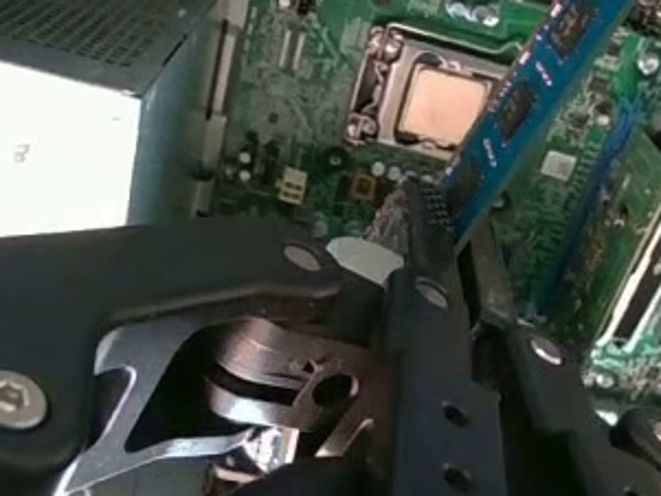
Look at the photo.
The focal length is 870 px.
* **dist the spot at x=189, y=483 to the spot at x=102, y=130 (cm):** 13.3
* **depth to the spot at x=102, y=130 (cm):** 23.1
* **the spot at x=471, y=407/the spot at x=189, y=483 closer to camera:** spot at x=471, y=407
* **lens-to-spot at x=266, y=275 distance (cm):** 11.5
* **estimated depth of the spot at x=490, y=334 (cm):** 12.7
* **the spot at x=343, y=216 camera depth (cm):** 39.5
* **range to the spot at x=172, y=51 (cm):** 26.4
